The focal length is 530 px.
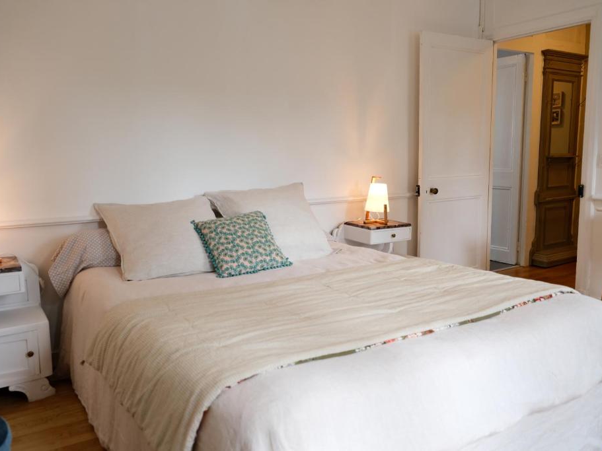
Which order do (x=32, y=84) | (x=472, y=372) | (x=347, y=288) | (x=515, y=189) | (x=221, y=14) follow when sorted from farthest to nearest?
(x=515, y=189) → (x=221, y=14) → (x=32, y=84) → (x=347, y=288) → (x=472, y=372)

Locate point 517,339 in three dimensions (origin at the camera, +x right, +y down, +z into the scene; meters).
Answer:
(0.75, 0.39, 1.84)

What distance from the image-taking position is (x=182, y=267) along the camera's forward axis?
2789 millimetres

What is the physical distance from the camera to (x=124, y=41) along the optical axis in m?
3.15

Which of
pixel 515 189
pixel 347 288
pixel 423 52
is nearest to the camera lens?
pixel 347 288

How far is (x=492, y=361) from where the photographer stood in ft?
5.68

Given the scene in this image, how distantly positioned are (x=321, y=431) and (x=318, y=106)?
294cm

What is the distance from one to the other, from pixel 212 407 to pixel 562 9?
159 inches

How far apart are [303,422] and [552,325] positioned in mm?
1114

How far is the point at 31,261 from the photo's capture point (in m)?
3.00

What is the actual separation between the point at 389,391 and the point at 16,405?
82.3 inches

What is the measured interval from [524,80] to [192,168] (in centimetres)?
372

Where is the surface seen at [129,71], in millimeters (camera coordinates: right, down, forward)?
(-1035, -927, 3178)

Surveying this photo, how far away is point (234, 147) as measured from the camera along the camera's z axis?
11.7 ft

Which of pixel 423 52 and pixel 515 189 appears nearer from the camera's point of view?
pixel 423 52

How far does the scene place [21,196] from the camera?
2.94 m

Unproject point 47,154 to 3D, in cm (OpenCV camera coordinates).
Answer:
(-144, -40, 299)

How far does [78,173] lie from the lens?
3.08 m

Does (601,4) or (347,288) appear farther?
(601,4)

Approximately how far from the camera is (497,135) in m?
5.63

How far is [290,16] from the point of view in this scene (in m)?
3.71

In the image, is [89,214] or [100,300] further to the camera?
[89,214]

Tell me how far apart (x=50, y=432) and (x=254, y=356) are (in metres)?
1.42
